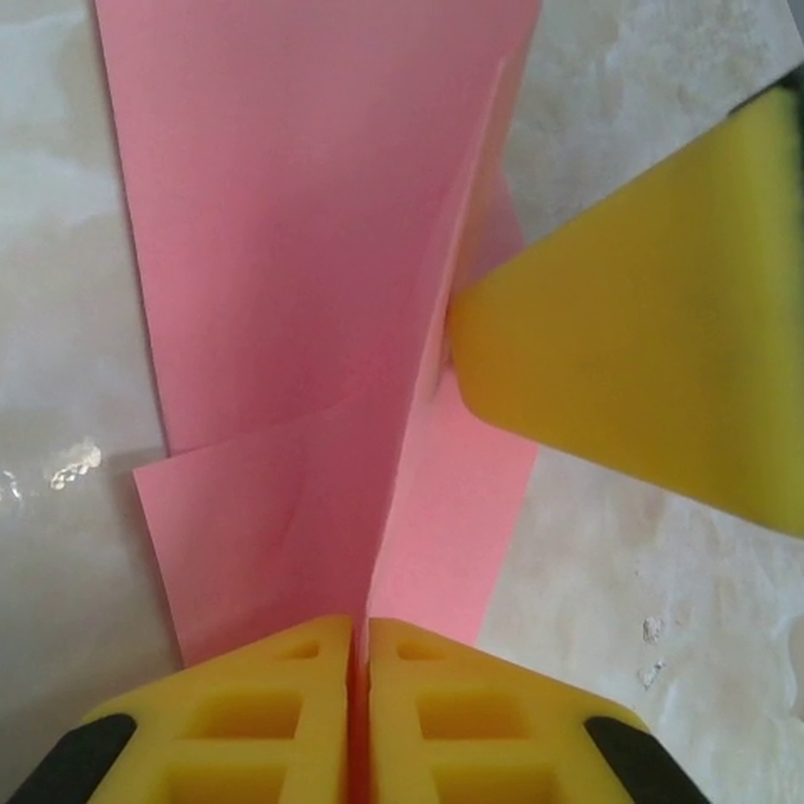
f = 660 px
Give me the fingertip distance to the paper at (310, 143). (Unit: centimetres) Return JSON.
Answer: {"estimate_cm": 8.9}
